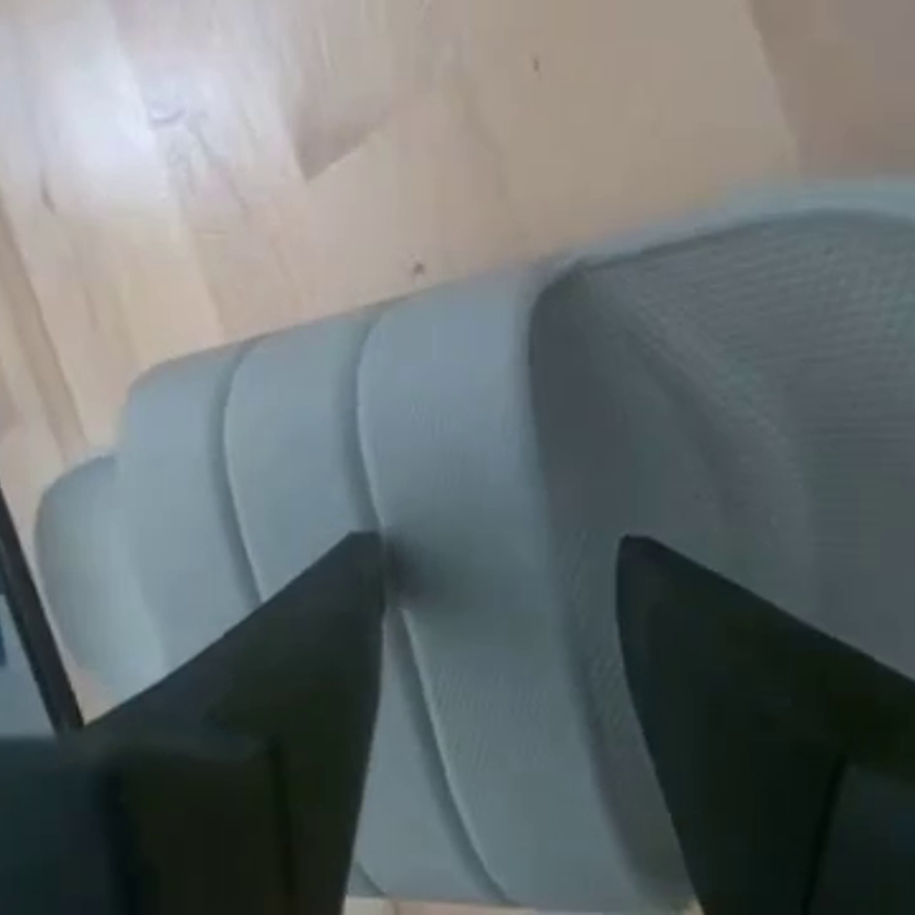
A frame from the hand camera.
After a horizontal flip of the image, would the wide strap at (x=273, y=484) sit on the left side of the footbed at (x=885, y=357)? -> No
If a tag for the gripper must sit beside it facing away from the footbed at (x=885, y=357), should it go on the gripper's left or right side? -> Left
Suppose the wide strap at (x=273, y=484) gets bumped leftward in the photo. Does that move it toward the centre? -> No
